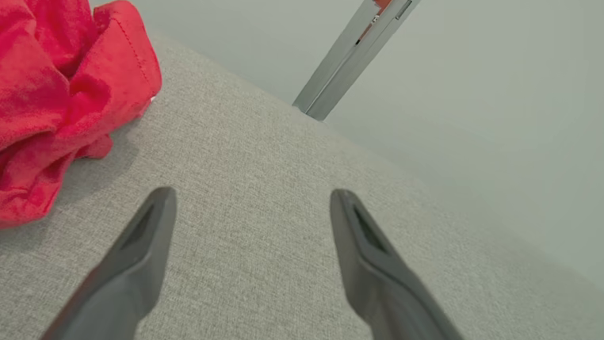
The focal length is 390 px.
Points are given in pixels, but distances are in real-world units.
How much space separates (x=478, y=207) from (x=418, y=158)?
0.201 m

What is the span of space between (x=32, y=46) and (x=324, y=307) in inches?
7.91

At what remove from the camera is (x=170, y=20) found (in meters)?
0.661

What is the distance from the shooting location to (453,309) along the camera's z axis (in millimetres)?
308

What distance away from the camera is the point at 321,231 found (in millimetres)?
282

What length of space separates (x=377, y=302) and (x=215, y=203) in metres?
0.176

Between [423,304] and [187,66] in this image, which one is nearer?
[423,304]

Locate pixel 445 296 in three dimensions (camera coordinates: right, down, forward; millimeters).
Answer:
(111, 98, 316)

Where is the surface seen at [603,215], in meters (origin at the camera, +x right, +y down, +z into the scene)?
(0.662, 0.101, 0.933)

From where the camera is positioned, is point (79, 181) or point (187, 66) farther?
point (187, 66)

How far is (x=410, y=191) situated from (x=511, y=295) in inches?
5.22

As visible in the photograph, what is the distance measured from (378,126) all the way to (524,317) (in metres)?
0.480

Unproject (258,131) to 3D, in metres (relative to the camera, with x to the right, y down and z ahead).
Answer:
(-0.038, -0.034, 0.334)

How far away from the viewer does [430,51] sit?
0.709 meters

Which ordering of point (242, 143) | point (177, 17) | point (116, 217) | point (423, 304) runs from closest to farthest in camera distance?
point (423, 304) → point (116, 217) → point (242, 143) → point (177, 17)

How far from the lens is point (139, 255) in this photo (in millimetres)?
74

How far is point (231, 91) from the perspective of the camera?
1.209 ft

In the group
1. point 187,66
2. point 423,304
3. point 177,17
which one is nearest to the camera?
point 423,304

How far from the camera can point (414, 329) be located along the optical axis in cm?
7.0

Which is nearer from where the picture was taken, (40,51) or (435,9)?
(40,51)

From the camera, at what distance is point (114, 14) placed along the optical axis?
0.613 ft

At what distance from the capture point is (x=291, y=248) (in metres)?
0.251

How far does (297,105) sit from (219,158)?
505 millimetres
